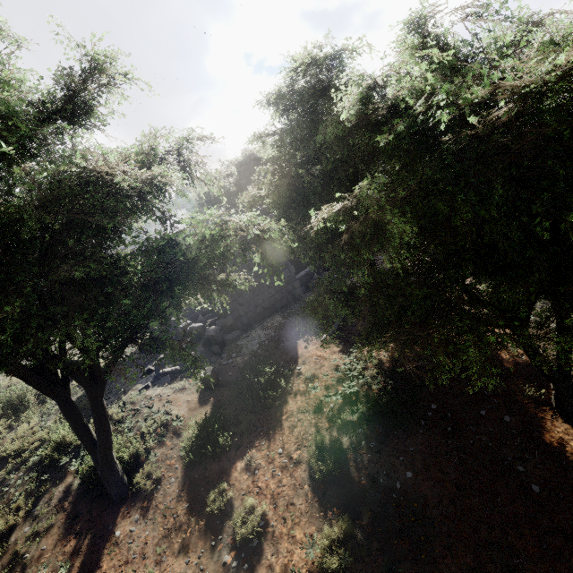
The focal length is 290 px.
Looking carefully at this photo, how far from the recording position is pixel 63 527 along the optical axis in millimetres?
6324

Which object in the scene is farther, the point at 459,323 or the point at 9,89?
the point at 9,89

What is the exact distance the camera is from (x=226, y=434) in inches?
279

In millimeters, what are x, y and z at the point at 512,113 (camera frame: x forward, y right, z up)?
(2430, 1917, 1469)

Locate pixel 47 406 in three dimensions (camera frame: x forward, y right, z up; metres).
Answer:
(10.30, -8.61, -4.30)

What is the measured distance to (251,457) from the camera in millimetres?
6926

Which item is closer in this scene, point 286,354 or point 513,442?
point 513,442

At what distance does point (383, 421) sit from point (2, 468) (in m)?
10.6

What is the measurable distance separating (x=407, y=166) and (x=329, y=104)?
11.7 ft

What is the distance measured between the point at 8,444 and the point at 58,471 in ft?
8.59

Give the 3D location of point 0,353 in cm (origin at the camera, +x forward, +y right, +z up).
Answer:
(399, -399, -93)

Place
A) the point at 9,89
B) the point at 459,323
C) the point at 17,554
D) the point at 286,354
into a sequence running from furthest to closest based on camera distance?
the point at 286,354 > the point at 17,554 > the point at 9,89 > the point at 459,323

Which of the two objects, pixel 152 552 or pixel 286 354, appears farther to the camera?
pixel 286 354

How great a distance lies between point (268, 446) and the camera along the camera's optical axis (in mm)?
7086

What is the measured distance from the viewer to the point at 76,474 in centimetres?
739

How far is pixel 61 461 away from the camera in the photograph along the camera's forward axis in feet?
24.9

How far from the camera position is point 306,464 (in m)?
6.21

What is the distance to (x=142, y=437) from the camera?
7.95 metres

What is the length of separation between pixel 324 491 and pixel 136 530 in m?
4.01

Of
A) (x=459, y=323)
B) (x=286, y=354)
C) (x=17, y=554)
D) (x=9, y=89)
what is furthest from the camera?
(x=286, y=354)

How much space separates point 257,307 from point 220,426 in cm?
650

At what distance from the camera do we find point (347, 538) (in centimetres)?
515

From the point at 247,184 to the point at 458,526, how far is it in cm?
2088
